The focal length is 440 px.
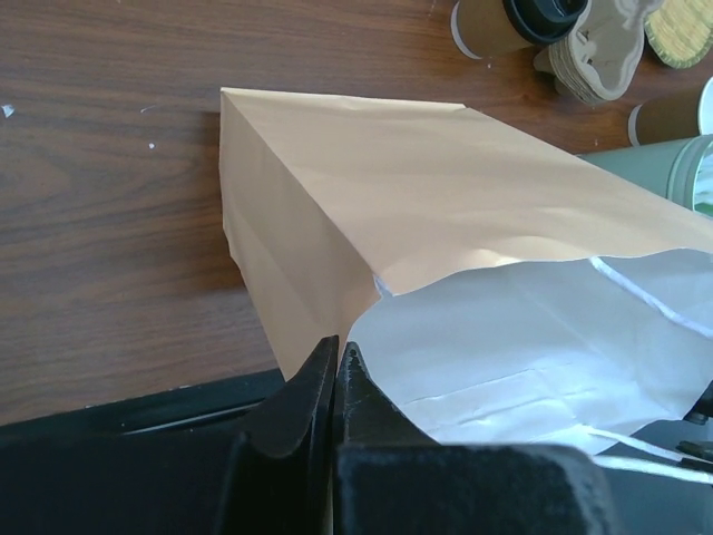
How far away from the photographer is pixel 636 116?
561 millimetres

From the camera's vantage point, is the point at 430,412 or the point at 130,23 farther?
the point at 130,23

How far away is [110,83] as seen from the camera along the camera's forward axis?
1.025 ft

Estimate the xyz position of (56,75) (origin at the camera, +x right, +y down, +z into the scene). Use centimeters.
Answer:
(-21.3, -13.6, 29.7)

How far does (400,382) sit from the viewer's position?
225 mm

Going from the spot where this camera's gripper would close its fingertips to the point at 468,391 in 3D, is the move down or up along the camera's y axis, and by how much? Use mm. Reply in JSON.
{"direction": "down", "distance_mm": 41}

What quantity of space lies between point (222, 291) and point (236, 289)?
0.01m

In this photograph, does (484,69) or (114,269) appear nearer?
(114,269)

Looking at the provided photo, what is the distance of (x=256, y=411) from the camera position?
0.08 m

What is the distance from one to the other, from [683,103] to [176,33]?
1.795 ft

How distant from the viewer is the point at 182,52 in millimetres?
330

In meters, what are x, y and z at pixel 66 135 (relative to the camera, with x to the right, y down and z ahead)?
(-0.211, -0.096, 0.304)

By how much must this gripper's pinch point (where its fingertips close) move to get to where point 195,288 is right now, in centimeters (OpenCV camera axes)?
(-12.9, -1.1, 20.6)

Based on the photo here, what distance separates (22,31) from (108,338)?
21.8 centimetres

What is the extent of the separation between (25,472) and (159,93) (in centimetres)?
35.6

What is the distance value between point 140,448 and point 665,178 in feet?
1.60

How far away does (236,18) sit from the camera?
345 mm

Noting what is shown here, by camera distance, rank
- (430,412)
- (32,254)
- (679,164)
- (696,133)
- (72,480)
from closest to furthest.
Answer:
(72,480), (430,412), (32,254), (679,164), (696,133)

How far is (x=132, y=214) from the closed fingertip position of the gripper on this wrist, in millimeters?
255

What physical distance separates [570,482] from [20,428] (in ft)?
1.31

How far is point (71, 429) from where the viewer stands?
1.072 feet

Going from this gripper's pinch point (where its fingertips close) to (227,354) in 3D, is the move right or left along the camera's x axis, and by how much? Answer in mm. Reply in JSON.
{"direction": "left", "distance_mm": 109}

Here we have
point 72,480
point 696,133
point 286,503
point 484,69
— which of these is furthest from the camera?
point 696,133

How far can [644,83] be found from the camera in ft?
1.89

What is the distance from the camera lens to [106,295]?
0.33 meters

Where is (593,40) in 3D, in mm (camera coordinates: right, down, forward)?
(257, -258, 481)

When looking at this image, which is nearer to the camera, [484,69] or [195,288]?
[195,288]
